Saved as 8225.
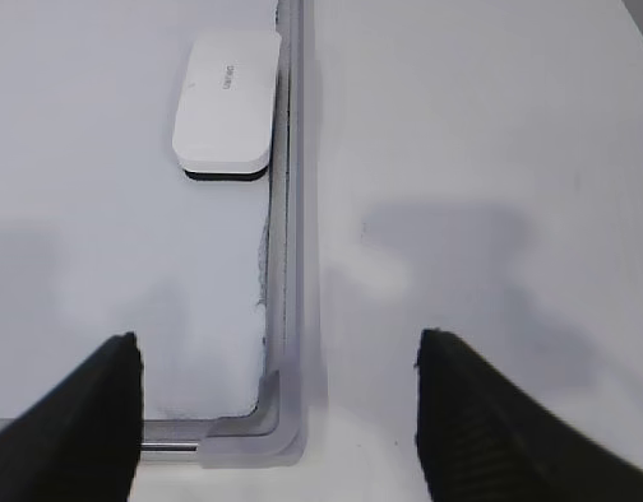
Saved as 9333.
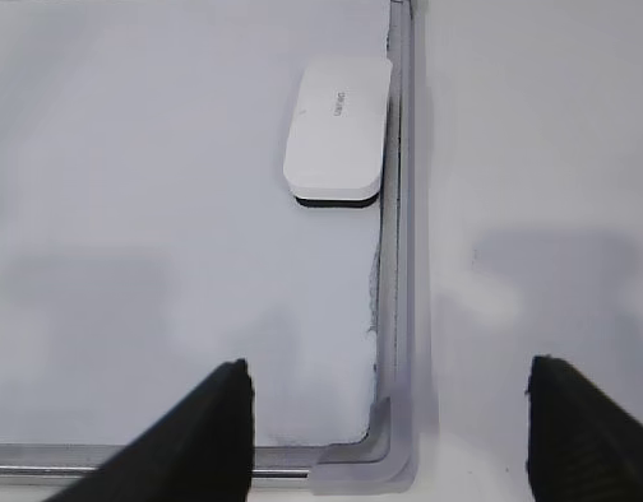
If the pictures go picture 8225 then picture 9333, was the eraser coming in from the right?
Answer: no
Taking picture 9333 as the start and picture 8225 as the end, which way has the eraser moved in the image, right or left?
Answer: left
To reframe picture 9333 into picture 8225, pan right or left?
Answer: right
